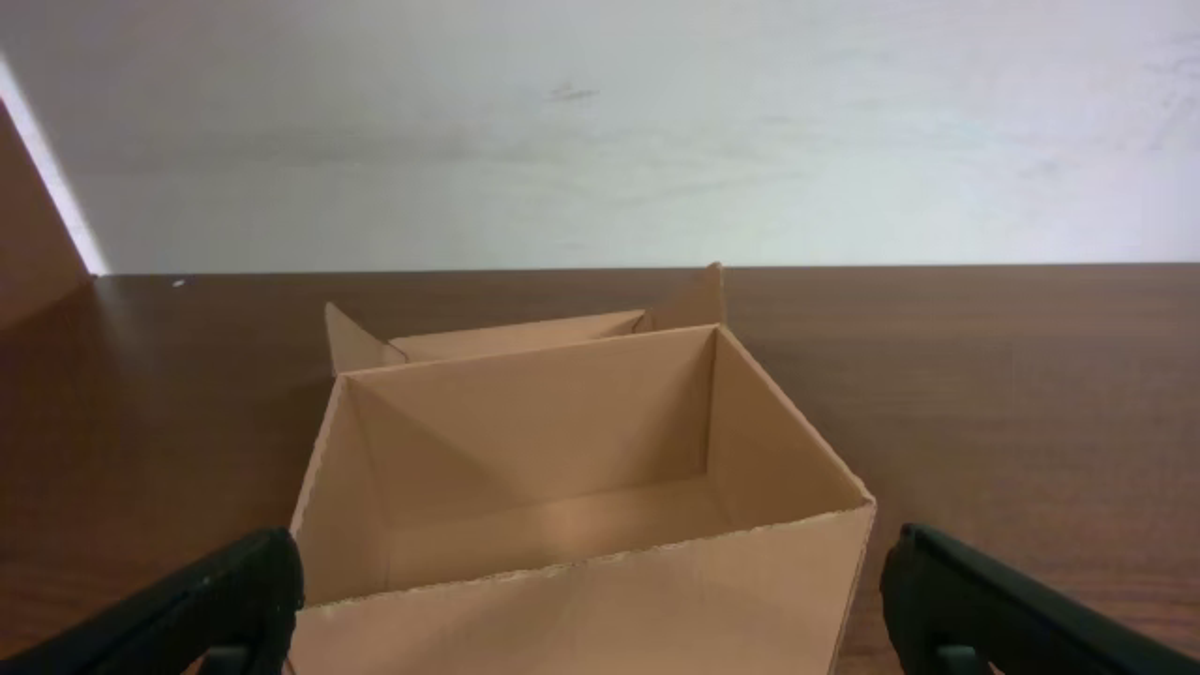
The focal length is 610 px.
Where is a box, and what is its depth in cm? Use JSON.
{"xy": [585, 509], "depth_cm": 33.9}
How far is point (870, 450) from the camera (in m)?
0.371
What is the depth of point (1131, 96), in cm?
53.8
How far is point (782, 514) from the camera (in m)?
0.266
